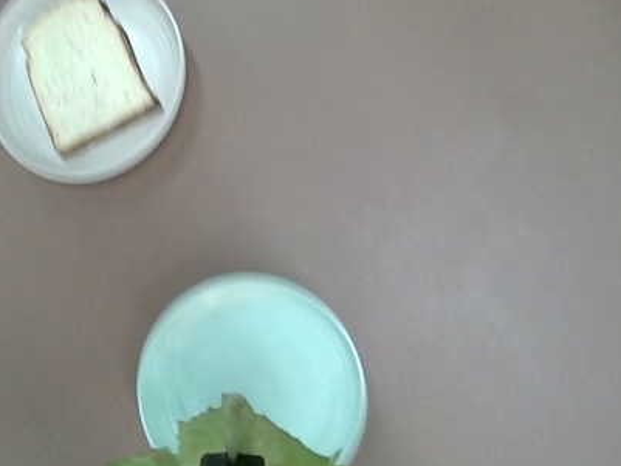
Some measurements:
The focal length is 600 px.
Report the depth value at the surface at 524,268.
20.2 inches

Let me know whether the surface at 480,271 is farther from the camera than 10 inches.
yes

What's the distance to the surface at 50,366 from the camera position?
21.5 inches

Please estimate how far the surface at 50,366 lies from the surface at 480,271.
15.9 inches

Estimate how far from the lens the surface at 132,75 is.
21.7 inches

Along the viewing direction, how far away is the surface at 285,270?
21.0 inches

